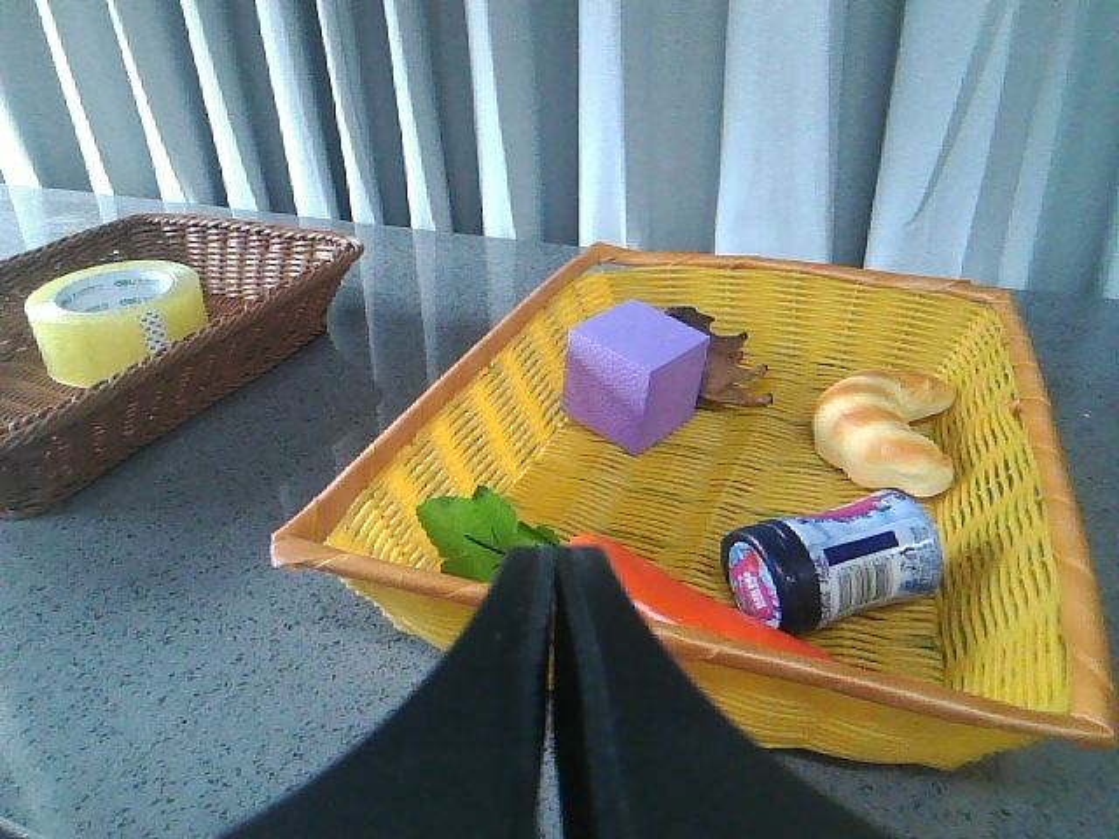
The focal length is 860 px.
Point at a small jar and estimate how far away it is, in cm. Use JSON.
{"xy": [801, 572], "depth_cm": 34.9}
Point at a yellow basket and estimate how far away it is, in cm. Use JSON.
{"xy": [981, 668], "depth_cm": 32.8}
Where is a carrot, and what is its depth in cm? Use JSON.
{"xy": [661, 598], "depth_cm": 33.6}
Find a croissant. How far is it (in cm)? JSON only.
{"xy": [864, 415], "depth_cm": 46.3}
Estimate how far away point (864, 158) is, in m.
0.728
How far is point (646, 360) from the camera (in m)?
0.474
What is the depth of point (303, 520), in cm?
33.5
